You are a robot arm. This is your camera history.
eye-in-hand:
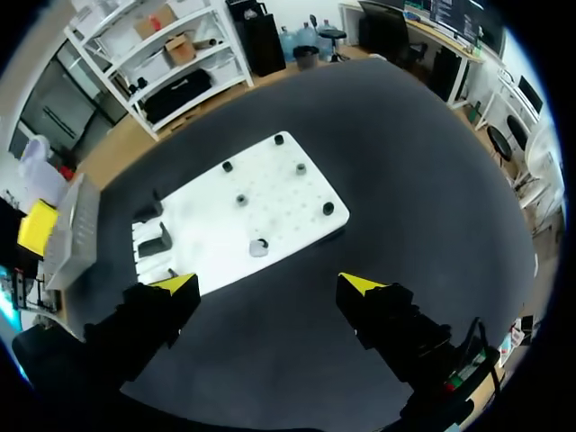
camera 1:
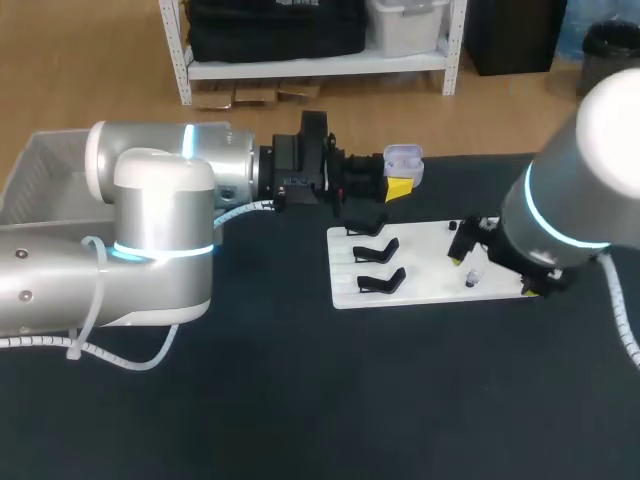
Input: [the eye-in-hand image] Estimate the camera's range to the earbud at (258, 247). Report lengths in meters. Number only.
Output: 0.190
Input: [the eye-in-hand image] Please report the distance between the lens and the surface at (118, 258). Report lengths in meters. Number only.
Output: 0.253
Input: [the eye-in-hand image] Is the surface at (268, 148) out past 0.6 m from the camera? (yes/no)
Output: No.
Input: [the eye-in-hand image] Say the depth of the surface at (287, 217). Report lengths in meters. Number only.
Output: 0.211
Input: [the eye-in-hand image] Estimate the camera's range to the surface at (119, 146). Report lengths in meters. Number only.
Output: 1.933
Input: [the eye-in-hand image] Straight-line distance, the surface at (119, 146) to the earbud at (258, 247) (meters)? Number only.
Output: 2.986
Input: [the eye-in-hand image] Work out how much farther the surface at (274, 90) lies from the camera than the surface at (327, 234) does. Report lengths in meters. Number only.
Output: 0.131
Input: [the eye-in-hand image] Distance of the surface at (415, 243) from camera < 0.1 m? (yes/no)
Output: No.
